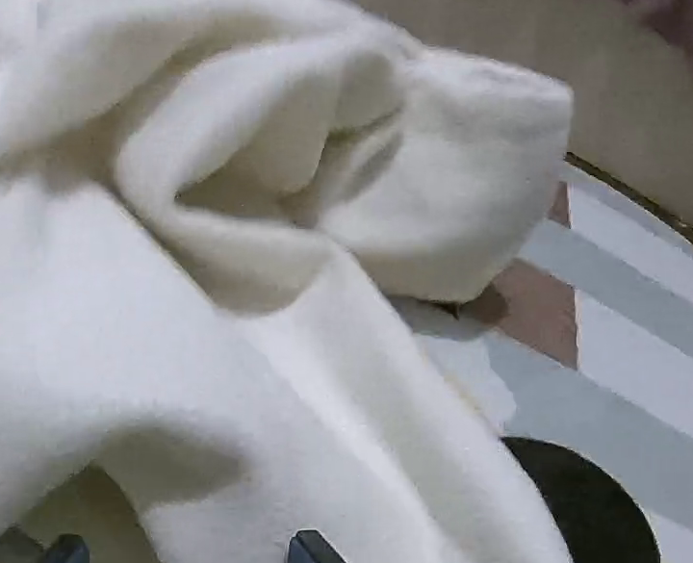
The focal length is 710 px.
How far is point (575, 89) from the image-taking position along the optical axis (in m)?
0.522

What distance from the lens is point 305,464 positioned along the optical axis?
6.79 inches

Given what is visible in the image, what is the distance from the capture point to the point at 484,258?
0.307 meters

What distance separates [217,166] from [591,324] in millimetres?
251

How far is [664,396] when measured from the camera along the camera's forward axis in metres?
0.379

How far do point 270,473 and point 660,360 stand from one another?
0.312m

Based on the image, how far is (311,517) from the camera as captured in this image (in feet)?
0.560

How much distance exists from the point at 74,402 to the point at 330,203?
159 mm

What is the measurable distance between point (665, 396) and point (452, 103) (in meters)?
0.214

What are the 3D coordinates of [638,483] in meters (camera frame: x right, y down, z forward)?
(0.146, 0.091, 0.322)

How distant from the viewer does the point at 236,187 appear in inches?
10.32

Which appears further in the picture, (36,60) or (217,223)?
(217,223)

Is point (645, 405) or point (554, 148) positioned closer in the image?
point (554, 148)

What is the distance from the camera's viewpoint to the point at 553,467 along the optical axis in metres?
0.307

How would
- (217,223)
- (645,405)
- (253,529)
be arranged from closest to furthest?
1. (253,529)
2. (217,223)
3. (645,405)

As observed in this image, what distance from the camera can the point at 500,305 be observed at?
37.4 centimetres

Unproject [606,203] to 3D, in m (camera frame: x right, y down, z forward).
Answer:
(0.197, -0.062, 0.518)

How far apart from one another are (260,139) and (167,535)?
5.66 inches

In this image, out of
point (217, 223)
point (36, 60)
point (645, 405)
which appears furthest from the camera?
point (645, 405)

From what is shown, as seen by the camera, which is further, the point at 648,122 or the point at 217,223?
the point at 648,122

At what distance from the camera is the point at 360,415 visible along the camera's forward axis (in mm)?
235

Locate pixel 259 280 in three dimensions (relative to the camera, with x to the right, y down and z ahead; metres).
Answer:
(-0.031, 0.000, 0.258)

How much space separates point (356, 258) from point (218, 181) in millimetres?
66
